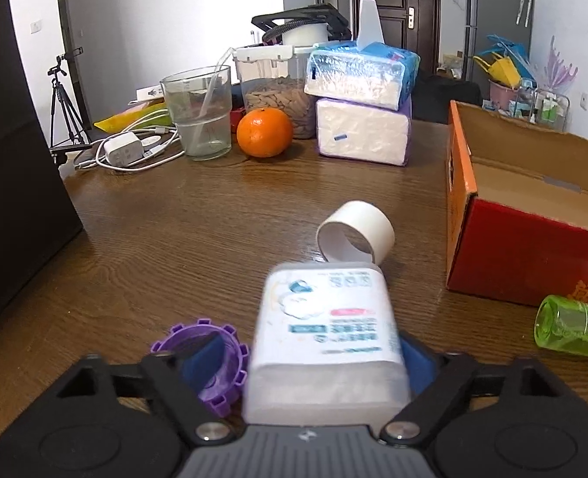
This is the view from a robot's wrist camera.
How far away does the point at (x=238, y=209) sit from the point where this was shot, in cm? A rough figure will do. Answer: Estimated at 29 cm.
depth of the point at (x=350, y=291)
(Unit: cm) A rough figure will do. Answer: 14 cm, roughly.
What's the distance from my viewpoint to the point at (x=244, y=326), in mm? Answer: 185 mm.
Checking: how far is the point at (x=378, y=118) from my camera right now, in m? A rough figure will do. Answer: The depth is 0.31 m.
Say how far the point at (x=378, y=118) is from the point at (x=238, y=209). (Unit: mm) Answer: Around 166 mm, point to point.
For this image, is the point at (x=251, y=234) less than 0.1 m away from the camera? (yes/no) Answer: no
